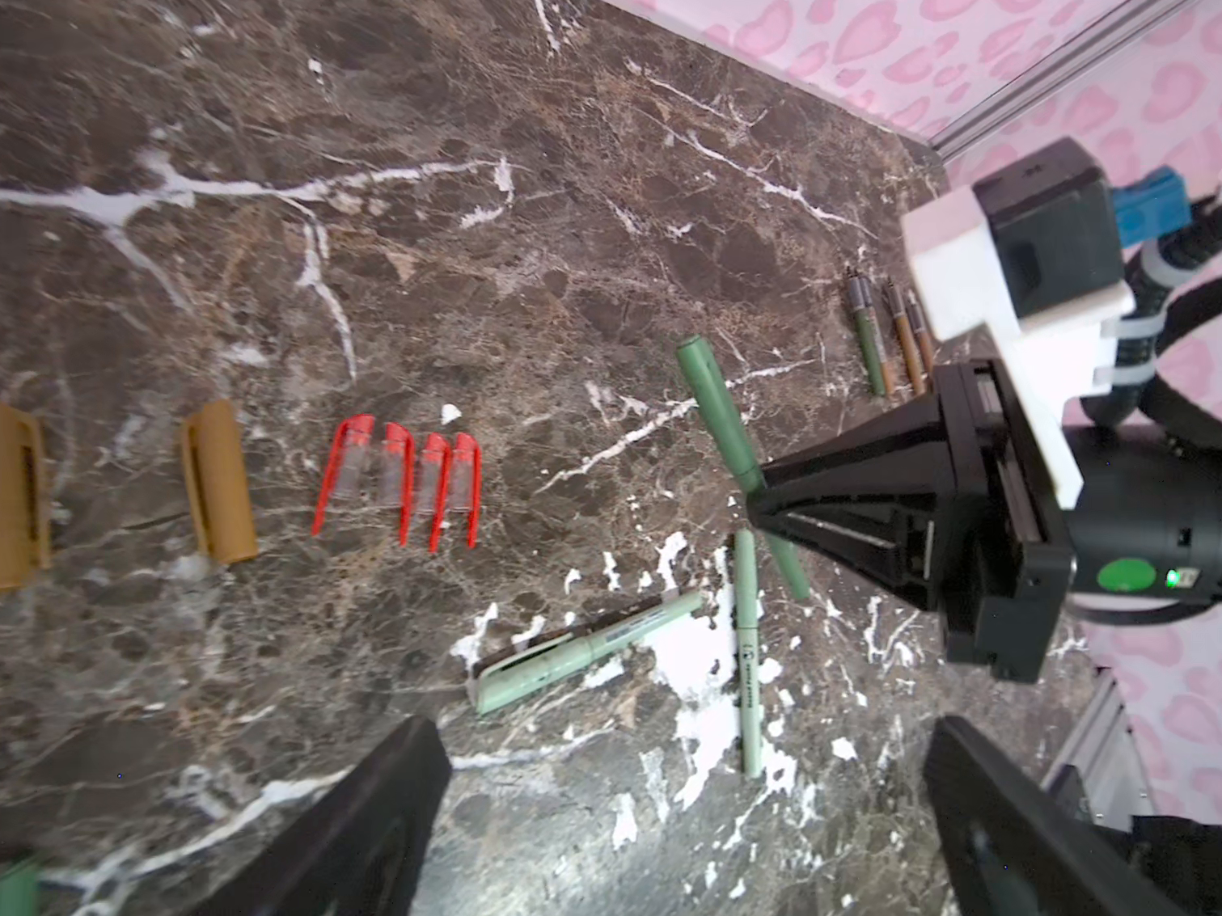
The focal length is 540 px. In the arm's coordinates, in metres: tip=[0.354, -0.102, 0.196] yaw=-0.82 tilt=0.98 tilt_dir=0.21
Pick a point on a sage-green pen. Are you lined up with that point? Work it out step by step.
Sage-green pen: pixel (568, 653)
Where the gripper would land if lowered vertically: (409, 683)
Offset right in the image ≈ 0.069 m
Offset up in the image ≈ 0.009 m
Image right, in the arm's axes = (cos(yaw), sin(yaw)) = (cos(-0.82), sin(-0.82)) = (0.682, -0.731)
Image up, in the arm's axes = (-sin(yaw), cos(yaw)) = (0.731, 0.682)
Move = offset right * image right + offset up * image up = 0.069 * (0.682, -0.731) + 0.009 * (0.731, 0.682) = (0.054, -0.044) m
New position = tip + move = (0.354, -0.102) + (0.054, -0.044) = (0.408, -0.146) m
Length of the move = sqrt(0.054^2 + (-0.044)^2) = 0.070 m
Lined up (within 0.02 m)? 0.070 >= 0.02, so no
